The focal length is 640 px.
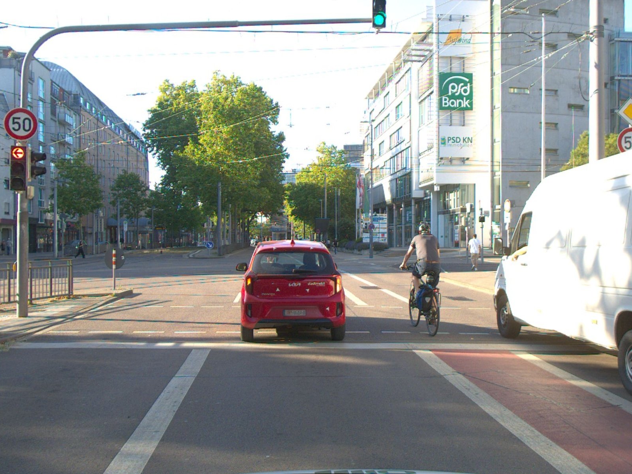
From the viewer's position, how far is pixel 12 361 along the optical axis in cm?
813

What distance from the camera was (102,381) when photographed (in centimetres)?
694

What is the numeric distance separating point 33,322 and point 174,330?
2829 mm

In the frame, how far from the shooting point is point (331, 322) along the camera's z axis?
363 inches

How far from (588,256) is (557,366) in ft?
4.57

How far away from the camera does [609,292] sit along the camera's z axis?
713 cm

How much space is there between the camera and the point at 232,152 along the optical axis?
202 ft

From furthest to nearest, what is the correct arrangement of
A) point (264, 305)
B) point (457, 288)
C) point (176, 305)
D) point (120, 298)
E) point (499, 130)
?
point (499, 130) > point (457, 288) > point (120, 298) > point (176, 305) > point (264, 305)

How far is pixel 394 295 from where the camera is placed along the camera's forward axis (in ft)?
58.7

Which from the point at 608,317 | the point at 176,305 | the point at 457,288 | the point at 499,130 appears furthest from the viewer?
the point at 499,130

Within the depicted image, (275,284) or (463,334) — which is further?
(463,334)

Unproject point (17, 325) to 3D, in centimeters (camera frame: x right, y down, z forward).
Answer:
(-521, 147, 1127)

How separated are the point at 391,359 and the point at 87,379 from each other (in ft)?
12.1

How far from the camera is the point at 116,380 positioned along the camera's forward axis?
6.95 m

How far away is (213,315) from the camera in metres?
12.9

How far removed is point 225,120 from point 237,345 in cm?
5557

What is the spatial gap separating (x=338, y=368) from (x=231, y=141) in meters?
54.6

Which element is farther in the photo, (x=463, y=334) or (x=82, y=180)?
(x=82, y=180)

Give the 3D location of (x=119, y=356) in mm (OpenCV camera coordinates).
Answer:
(-2569, 1494, 8424)

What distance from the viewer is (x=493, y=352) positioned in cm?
883

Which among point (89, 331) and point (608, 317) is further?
point (89, 331)

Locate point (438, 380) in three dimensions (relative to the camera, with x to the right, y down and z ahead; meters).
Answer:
(1.37, 1.53, 7.07)

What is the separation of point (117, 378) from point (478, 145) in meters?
62.9
